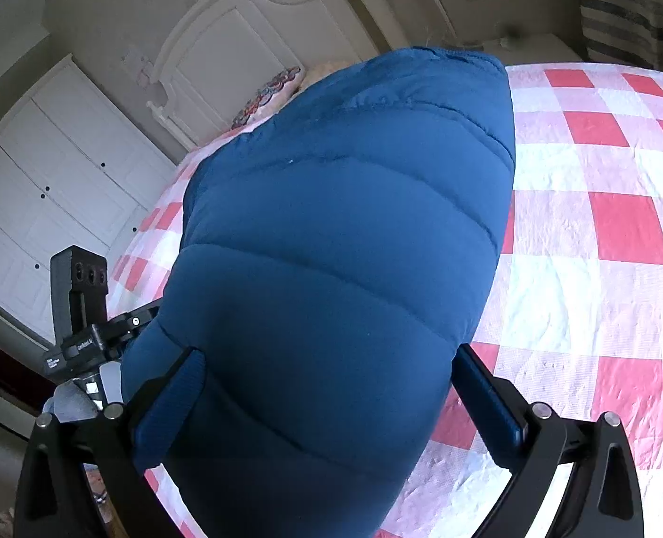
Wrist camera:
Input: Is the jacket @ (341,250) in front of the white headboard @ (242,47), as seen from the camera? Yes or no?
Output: yes
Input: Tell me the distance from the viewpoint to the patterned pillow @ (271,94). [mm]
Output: The patterned pillow @ (271,94) sits about 855 millimeters away.
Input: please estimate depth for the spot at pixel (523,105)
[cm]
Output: It's roughly 21.3 centimeters from the lens.
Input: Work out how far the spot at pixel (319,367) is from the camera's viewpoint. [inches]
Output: About 3.8 inches from the camera.
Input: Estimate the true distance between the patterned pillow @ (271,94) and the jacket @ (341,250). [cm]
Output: 97.3 centimeters or so.
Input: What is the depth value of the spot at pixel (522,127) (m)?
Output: Its depth is about 0.199 meters.
